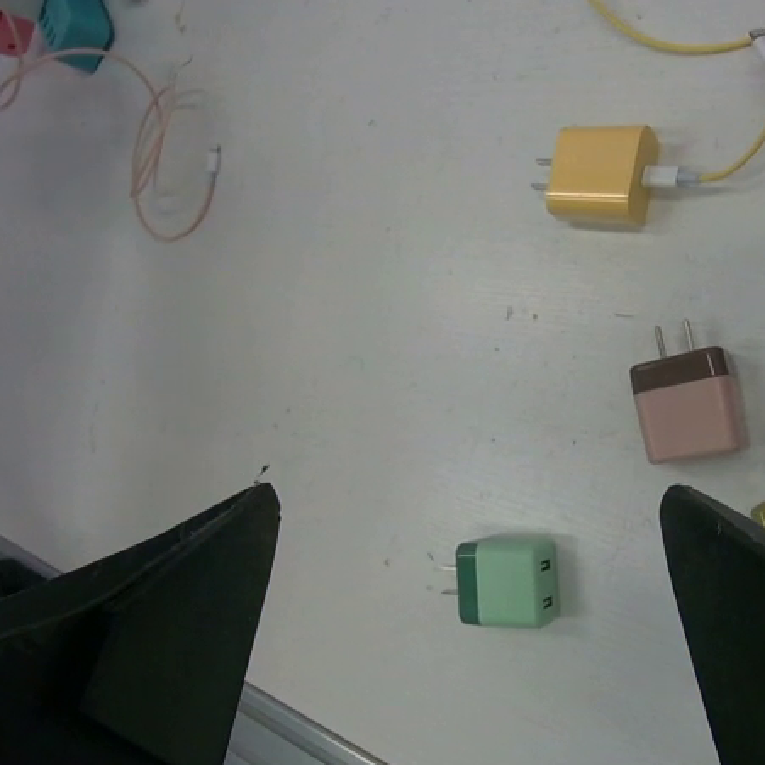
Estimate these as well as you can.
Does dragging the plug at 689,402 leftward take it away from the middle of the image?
no

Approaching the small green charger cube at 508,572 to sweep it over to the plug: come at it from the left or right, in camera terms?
left

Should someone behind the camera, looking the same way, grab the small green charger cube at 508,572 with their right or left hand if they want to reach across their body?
left

